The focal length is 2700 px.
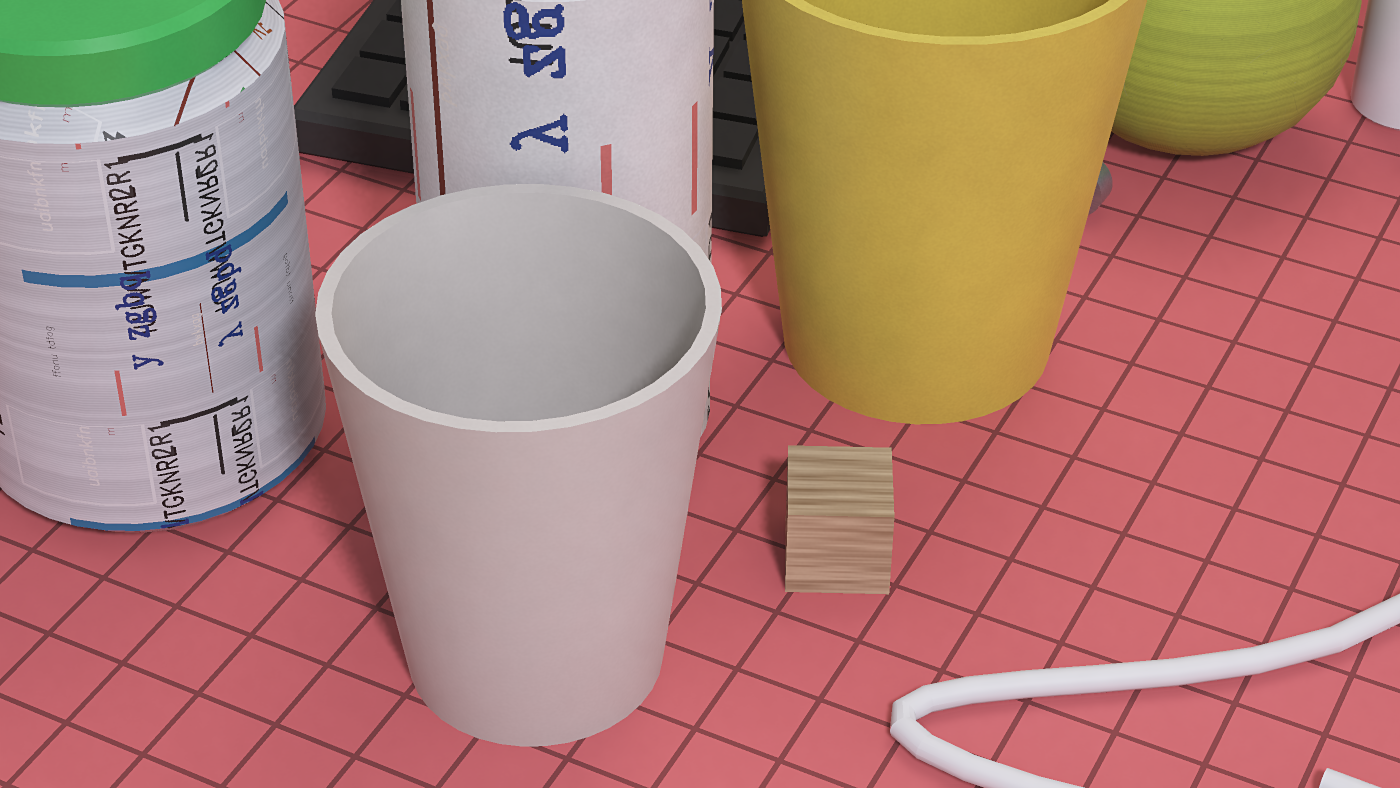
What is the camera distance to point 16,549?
0.590 metres

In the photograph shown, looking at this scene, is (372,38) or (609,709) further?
(372,38)

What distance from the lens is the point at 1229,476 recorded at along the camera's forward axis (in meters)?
0.611

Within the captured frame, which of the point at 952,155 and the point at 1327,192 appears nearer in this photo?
the point at 952,155

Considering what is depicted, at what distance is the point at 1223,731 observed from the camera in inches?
21.65

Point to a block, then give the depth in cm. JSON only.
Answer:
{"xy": [839, 519], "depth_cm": 56.7}

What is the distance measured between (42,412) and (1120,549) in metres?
0.234

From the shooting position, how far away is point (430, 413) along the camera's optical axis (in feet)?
1.579

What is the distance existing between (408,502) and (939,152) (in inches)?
5.53

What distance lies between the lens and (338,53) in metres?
0.719

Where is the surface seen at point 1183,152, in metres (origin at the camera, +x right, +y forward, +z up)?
(0.124, 0.693, 0.062)

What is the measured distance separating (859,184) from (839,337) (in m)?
0.049

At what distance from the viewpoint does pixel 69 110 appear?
522 mm

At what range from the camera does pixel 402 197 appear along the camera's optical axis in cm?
69.2

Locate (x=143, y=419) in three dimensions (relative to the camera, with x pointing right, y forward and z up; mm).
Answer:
(-117, 567, -5)

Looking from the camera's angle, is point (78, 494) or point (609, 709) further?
point (78, 494)

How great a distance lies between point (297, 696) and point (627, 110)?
0.139m

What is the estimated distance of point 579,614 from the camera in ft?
1.700
